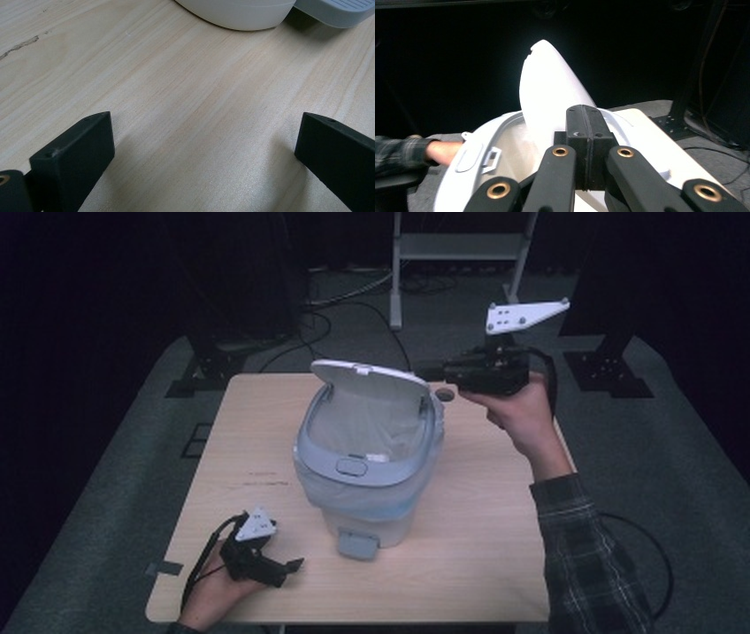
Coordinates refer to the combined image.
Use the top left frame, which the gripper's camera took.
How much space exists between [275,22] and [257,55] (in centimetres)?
2.8

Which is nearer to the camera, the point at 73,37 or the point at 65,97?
the point at 65,97

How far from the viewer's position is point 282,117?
109 millimetres

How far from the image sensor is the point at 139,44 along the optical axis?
133 millimetres

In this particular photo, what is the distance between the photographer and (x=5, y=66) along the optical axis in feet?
0.41

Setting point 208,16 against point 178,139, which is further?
point 208,16

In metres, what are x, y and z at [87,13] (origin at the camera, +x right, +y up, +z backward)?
(-0.078, 0.072, -0.148)

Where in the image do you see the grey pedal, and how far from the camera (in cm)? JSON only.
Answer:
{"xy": [336, 11], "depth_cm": 10.8}

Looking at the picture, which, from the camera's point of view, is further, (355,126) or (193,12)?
(193,12)

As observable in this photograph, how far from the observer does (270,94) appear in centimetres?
11.6

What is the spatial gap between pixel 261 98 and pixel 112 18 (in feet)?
0.40

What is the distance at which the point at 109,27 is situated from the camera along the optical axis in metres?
0.14

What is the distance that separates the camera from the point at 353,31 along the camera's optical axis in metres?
0.14

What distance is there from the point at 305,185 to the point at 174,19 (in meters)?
0.14

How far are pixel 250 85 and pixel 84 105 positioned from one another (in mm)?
101

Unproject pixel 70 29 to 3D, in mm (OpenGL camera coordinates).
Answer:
(-86, 56, -140)

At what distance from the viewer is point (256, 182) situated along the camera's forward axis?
0.09 meters

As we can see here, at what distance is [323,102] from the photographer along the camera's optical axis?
0.370 ft
